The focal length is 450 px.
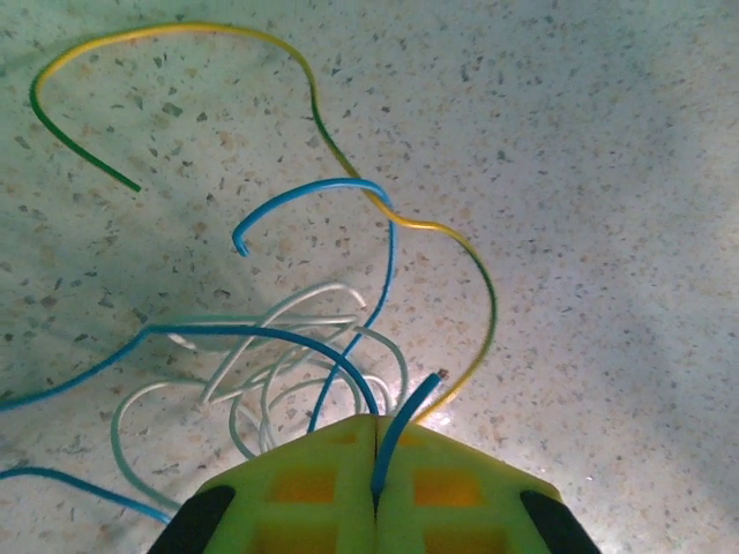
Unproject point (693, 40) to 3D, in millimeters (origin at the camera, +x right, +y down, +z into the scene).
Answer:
(150, -109, 207)

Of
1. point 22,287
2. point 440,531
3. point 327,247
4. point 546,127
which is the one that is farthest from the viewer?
point 546,127

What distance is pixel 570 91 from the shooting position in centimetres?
17.8

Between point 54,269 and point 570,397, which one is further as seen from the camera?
point 570,397

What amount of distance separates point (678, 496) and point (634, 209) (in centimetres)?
14.2

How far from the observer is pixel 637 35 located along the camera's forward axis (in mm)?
192

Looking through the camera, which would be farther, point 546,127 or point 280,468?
point 546,127

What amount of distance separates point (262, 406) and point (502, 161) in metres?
0.12

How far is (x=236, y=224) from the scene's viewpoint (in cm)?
12.8

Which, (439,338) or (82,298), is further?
(439,338)

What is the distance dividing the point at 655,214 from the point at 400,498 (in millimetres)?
196

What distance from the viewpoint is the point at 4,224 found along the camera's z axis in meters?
0.11

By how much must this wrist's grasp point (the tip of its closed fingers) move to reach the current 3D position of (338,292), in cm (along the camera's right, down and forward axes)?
(-1.1, -2.9, 4.9)

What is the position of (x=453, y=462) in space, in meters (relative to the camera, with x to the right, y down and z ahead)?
(0.013, 0.030, 0.071)

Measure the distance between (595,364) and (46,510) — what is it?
0.638 ft

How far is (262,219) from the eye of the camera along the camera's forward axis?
0.13 m

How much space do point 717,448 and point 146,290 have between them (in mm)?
274

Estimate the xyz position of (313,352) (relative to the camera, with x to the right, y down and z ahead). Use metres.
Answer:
(-0.017, 0.024, 0.139)

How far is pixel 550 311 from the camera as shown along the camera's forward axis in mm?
178

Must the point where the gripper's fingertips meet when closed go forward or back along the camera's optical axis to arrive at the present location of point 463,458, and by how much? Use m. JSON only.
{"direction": "back", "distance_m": 0.021}

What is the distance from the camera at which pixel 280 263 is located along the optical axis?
0.13 meters

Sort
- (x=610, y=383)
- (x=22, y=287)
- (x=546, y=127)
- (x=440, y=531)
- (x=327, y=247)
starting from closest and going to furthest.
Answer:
1. (x=440, y=531)
2. (x=22, y=287)
3. (x=327, y=247)
4. (x=546, y=127)
5. (x=610, y=383)

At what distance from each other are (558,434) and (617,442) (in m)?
0.04

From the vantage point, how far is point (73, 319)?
11.3cm

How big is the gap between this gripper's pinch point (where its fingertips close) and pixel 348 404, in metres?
0.05

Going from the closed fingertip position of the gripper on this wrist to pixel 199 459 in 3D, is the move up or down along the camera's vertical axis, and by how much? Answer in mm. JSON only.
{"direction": "down", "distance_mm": 18}

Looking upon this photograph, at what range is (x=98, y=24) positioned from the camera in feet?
0.37
